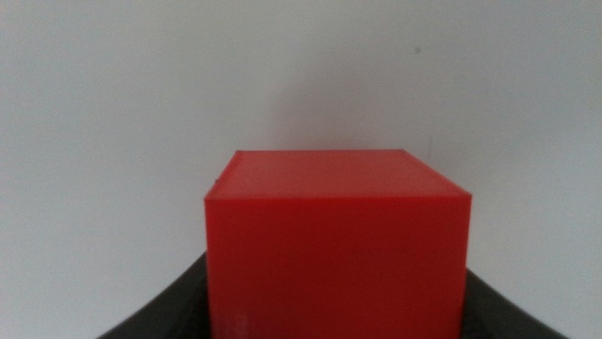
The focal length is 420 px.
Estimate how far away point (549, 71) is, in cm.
14.4
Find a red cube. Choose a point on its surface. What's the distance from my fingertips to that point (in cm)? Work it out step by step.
Where the fingertips would meet: at (325, 282), depth ≈ 11.9 cm
Red cube: at (337, 224), depth ≈ 8.7 cm
Forward = object depth - fingertip depth = 8.7 - 11.9 = -3.2 cm
Right of the fingertips ≈ 0.1 cm
Down from the fingertips ≈ -2.0 cm
Total distance = √(forward² + right² + down²) = √((-3.2)² + 0.1² + (-2.0)²) = 3.8 cm
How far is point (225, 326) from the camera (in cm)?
9.1
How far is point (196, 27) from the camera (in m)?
0.14
